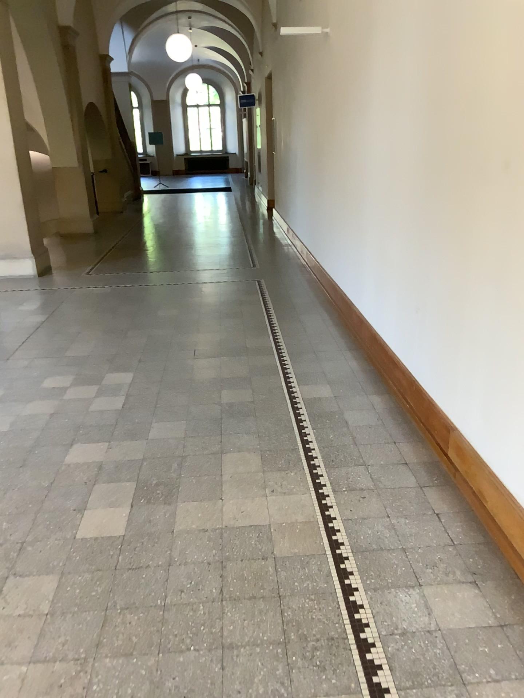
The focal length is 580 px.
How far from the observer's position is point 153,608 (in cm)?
200

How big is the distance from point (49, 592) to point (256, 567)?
0.75 m

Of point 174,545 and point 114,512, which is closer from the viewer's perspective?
point 174,545

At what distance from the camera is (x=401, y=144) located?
3.32 metres

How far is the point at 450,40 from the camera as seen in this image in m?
2.52

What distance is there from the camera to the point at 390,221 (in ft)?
11.9

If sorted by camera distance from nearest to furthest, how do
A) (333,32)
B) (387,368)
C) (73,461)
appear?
(73,461) → (387,368) → (333,32)

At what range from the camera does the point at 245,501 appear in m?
2.58

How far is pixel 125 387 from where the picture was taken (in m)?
3.82

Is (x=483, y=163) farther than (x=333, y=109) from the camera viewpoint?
No

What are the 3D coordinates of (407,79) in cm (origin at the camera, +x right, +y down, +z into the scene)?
(79, -142, 314)

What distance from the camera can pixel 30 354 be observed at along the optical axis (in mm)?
4488

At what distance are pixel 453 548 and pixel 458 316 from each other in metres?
0.99

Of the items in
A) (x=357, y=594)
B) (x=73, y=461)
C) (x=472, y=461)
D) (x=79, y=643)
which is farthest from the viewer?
(x=73, y=461)

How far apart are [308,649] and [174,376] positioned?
2.38 meters

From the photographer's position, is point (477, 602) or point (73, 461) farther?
point (73, 461)

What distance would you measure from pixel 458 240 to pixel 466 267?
15 cm

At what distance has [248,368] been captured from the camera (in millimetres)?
4086

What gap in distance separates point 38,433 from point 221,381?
1.18 m

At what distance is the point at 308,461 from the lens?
2896 mm

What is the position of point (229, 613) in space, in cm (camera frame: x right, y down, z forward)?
(-11, 92, 197)

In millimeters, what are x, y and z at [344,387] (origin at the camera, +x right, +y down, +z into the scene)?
(534, 295, 3746)

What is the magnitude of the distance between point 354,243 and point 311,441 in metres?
2.02
